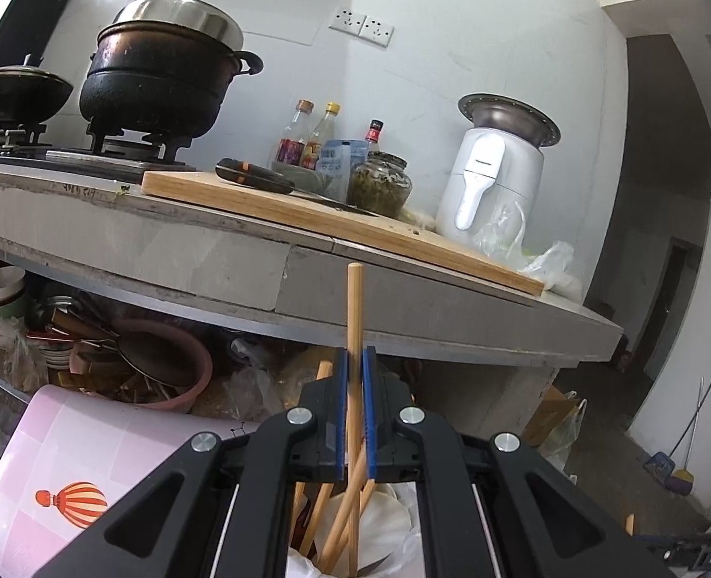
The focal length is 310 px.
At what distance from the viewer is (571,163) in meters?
0.909

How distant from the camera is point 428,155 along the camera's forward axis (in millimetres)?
783

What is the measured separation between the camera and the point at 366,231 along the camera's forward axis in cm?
24.9

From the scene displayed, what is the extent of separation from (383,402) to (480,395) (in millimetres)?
473

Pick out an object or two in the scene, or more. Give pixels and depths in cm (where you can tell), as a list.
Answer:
- wooden cutting board [334, 224]: 24.0 cm
- white appliance [491, 184]: 55.0 cm
- blackened stockpot [154, 84]: 27.7 cm
- concrete counter [234, 259]: 21.8 cm
- gas stove [74, 151]
- knife [259, 176]: 28.1 cm

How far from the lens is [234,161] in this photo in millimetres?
255

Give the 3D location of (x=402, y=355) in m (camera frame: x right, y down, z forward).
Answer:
(0.053, 0.075, 0.341)

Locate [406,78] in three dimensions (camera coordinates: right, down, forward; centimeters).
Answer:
(14.1, -57.8, 69.5)

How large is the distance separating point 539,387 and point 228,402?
0.541 meters

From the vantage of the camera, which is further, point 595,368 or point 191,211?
point 595,368

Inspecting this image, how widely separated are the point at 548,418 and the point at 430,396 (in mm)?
596

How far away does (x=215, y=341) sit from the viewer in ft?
2.016

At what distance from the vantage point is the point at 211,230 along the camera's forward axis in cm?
20.7

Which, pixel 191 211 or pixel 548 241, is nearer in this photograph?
pixel 191 211

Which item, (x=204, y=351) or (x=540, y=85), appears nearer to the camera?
(x=204, y=351)

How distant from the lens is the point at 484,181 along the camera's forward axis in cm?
55.8

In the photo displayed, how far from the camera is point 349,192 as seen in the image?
23.40 inches

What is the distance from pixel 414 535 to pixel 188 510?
16.9cm
